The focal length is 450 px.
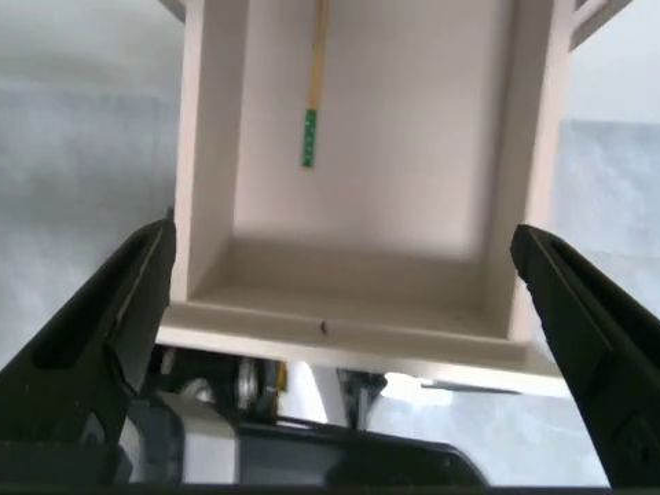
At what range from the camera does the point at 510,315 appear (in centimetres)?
42.6

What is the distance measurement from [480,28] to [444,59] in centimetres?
5.2

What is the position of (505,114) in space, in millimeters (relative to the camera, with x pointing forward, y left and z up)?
(519, -199, 151)

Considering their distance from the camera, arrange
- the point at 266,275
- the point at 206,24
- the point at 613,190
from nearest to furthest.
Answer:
the point at 206,24 < the point at 266,275 < the point at 613,190

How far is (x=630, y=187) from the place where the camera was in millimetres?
837

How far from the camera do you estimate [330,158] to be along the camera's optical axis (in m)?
0.549

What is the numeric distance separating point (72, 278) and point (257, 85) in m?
0.731

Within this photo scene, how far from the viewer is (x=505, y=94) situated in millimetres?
522

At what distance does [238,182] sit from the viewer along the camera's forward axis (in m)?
0.562

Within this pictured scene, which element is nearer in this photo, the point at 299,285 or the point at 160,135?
the point at 299,285

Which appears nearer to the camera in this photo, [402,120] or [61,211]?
[402,120]

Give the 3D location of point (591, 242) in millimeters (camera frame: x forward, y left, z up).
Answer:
(858, -488, 9)

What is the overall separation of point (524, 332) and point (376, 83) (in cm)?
32.1

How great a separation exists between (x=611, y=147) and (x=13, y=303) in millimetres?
1322

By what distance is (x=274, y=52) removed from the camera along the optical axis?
0.539 m

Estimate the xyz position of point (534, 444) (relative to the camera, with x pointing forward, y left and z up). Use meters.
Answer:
(0.946, -0.422, -0.410)

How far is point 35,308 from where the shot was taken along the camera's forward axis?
1.041 meters

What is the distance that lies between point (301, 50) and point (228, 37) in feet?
0.320

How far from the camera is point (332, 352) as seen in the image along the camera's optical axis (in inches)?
15.30

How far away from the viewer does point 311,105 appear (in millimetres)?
544

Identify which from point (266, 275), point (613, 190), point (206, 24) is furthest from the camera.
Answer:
point (613, 190)

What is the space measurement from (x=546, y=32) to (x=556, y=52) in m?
0.024
